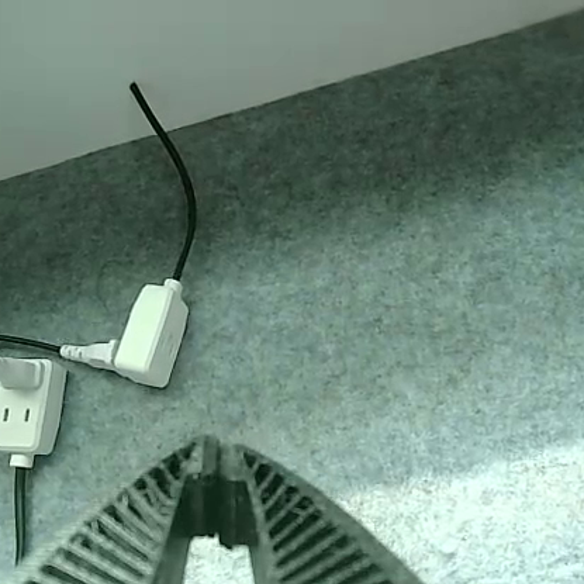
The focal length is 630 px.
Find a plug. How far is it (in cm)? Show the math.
Position in the image: (26, 414)
Edges: (20, 465), (34, 360)
Span in pixels = sqrt((34 - 20)^2 + (465 - 360)^2) = 106 px
Actual span ≈ 5.6 cm
Distance from the camera = focal length * actual span / span in pixels = 630 * 5.6 / 106 = 33.3 cm
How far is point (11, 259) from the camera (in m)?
0.39
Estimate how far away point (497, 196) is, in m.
0.35
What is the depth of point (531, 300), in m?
0.33
